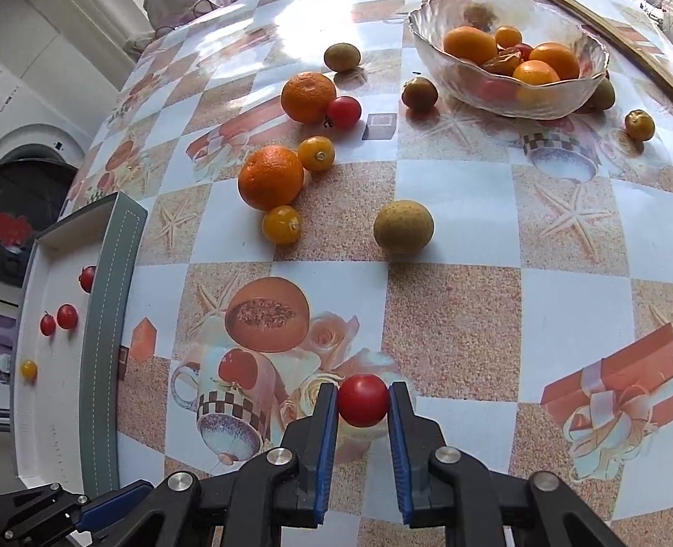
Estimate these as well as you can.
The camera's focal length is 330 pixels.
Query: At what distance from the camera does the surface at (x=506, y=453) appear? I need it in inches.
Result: Approximately 4.5 inches.
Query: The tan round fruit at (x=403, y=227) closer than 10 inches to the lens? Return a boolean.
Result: True
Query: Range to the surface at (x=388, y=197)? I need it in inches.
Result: Approximately 6.8 inches.
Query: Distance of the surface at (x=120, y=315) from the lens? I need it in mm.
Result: Approximately 206 millimeters.
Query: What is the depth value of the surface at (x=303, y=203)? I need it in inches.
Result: Approximately 7.4 inches.
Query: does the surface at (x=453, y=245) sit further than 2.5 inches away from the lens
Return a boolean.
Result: True
